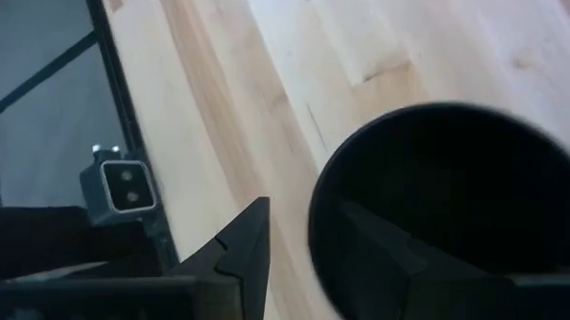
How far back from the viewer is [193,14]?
0.914ft

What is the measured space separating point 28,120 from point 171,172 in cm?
178.5

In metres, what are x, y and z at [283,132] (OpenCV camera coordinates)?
(-0.001, -0.021, 0.242)

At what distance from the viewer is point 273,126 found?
245 mm

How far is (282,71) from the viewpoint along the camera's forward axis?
246 mm

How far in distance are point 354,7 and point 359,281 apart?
0.208 m

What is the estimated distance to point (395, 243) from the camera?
0.074 m

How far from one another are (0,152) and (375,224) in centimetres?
217.9

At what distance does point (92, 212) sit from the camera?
23.1 cm

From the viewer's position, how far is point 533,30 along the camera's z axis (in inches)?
7.59

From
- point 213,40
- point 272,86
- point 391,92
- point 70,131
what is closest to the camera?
point 391,92

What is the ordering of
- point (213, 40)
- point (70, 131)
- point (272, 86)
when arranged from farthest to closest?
1. point (70, 131)
2. point (213, 40)
3. point (272, 86)

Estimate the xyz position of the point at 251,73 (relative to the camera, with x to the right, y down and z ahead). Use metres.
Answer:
(-0.027, -0.071, 0.255)

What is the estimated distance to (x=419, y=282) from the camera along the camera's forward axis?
0.059 meters

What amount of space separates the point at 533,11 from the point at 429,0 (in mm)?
61

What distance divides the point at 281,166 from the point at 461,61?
0.142 metres

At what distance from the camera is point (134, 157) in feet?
0.883

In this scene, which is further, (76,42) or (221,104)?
(76,42)

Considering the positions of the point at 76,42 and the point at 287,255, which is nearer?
the point at 287,255

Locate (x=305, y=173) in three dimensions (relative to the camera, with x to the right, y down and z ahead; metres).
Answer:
(0.015, 0.010, 0.235)

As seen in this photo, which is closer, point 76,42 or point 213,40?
point 213,40

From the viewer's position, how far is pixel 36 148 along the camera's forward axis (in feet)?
5.000

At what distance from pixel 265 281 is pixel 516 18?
22.2 centimetres
